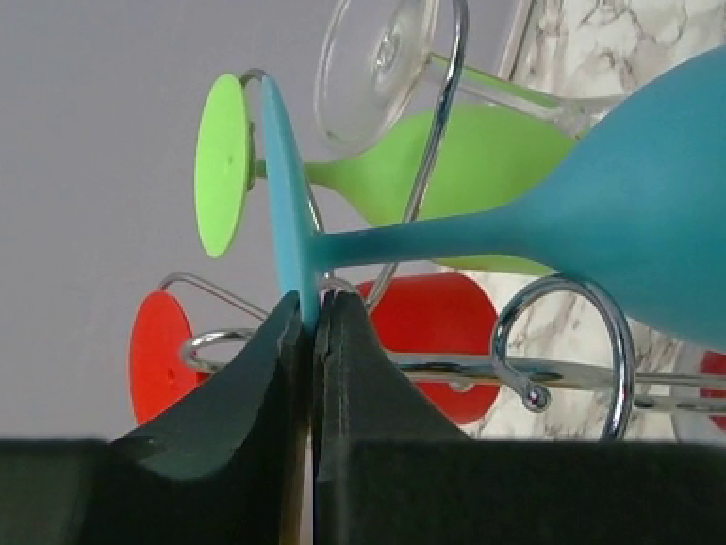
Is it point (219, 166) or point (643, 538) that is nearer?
point (643, 538)

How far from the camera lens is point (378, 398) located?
0.296ft

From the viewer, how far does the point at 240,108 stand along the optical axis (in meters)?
0.28

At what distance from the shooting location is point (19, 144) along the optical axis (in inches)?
19.88

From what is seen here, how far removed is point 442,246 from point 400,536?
0.12 meters

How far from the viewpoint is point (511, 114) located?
0.34 meters

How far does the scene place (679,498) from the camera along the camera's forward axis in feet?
0.11

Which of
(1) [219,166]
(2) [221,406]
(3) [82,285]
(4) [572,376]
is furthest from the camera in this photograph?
(3) [82,285]

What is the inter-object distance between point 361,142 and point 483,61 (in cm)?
50.2

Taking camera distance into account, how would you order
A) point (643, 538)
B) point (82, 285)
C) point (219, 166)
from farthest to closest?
point (82, 285) → point (219, 166) → point (643, 538)

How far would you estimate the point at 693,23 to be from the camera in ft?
1.69

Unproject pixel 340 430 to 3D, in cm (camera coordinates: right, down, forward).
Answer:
(-0.2, 1.7, 8.1)

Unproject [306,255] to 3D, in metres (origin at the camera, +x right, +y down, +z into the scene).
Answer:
(-0.011, -0.003, 0.145)

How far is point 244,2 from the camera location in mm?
555

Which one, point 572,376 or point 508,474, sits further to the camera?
point 572,376

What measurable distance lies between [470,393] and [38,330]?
13.42 inches

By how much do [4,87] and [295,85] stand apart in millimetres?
217

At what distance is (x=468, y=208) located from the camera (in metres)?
0.32

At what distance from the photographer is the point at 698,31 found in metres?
0.51

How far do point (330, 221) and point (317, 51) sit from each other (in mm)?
145

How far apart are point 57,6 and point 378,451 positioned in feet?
1.76

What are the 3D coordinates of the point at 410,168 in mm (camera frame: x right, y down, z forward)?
(20, -45, 317)

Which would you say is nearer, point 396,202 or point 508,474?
point 508,474
